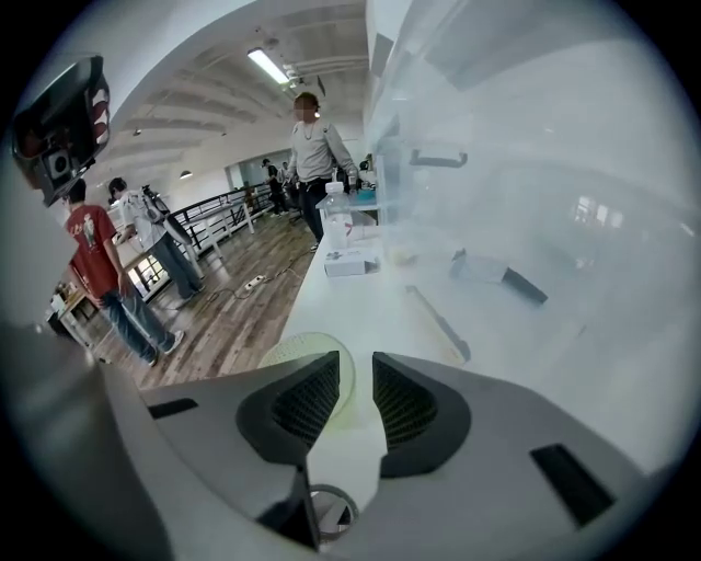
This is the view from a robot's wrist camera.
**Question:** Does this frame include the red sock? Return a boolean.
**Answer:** False

**Question:** Where in the image do you see a white table, and how far from the camera (in metres)?
**Answer:** (362, 308), 0.28 m

